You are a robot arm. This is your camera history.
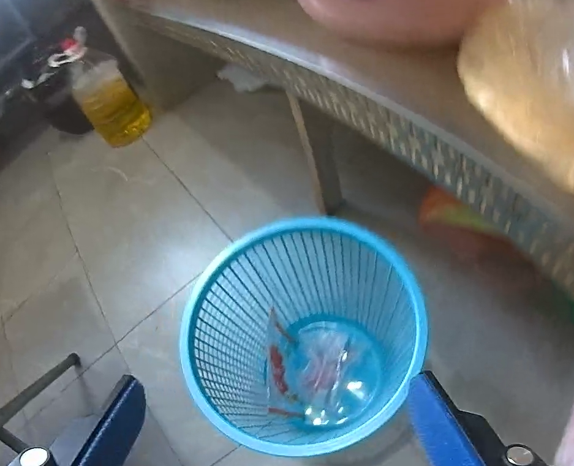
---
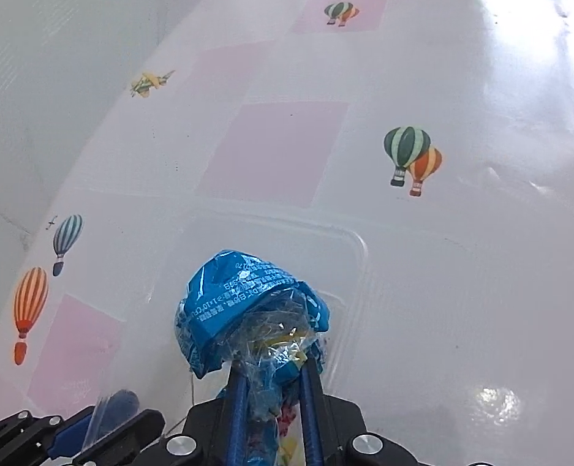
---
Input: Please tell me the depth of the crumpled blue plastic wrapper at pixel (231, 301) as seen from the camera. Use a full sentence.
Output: Relative to the camera, the crumpled blue plastic wrapper at pixel (231, 301) sits at a depth of 0.108 metres.
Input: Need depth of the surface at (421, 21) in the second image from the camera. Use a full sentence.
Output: Measured from the camera, the surface at (421, 21) in the second image is 0.290 metres away.
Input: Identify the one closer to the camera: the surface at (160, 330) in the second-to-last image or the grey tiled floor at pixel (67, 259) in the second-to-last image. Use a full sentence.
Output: Of the surface at (160, 330) in the second-to-last image and the grey tiled floor at pixel (67, 259) in the second-to-last image, the shallower in depth is the surface at (160, 330) in the second-to-last image.
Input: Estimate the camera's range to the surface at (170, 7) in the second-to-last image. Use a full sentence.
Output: The distance from the camera to the surface at (170, 7) in the second-to-last image is 0.608 metres.
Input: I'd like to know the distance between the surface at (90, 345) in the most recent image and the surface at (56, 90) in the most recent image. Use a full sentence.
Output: The estimated distance from the surface at (56, 90) in the most recent image to the surface at (90, 345) in the most recent image is 0.328 metres.
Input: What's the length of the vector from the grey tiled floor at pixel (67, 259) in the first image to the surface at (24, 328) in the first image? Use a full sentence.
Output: The real-world distance between the grey tiled floor at pixel (67, 259) in the first image and the surface at (24, 328) in the first image is approximately 0.211 metres.
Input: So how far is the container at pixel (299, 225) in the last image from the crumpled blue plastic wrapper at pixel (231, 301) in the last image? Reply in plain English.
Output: Straight-line distance, the container at pixel (299, 225) in the last image to the crumpled blue plastic wrapper at pixel (231, 301) in the last image: 0.125 metres.
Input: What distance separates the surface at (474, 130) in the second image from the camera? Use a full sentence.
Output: The depth of the surface at (474, 130) in the second image is 0.217 metres.
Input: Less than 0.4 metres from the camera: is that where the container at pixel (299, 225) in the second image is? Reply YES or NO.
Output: YES
